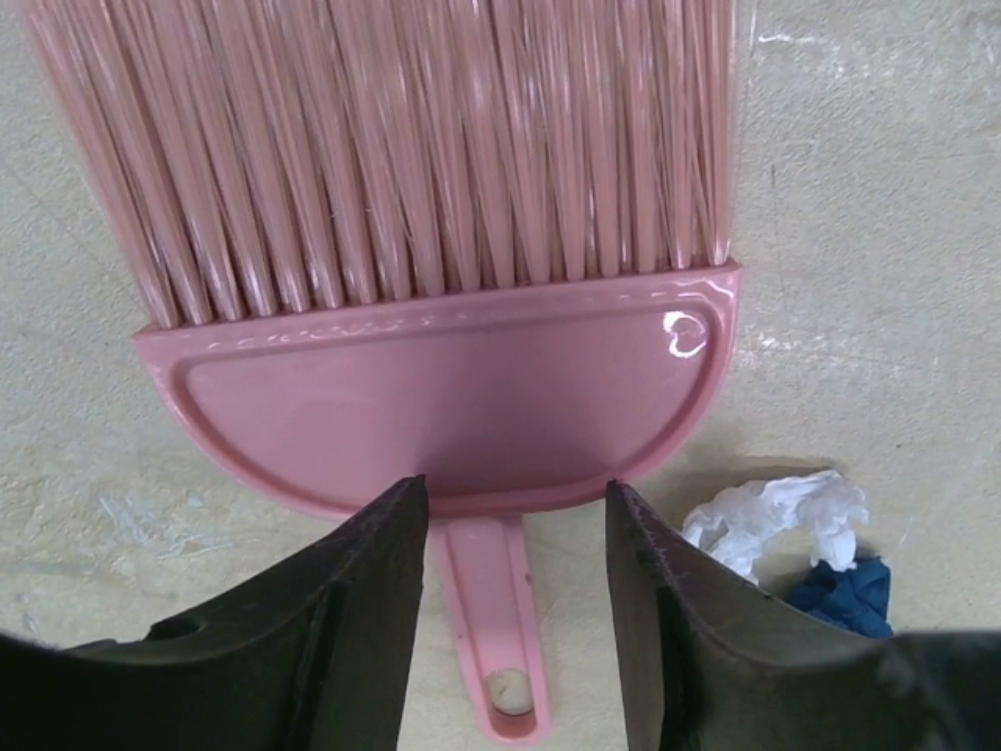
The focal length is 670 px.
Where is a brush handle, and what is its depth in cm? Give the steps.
Position in the image: (479, 543)
Opposite edges: (455, 637), (537, 624)
Size in pixels = √((537 − 455)² + (637 − 624)²) = 83 px
Physical size ≈ 2.1 cm
Distance from the camera = focal length × physical size / size in pixels = 670 × 2.1 / 83 = 17.0 cm
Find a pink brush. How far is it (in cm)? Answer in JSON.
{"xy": [377, 163], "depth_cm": 12.6}
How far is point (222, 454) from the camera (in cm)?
14.7
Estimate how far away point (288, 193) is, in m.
0.13
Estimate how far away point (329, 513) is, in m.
0.15
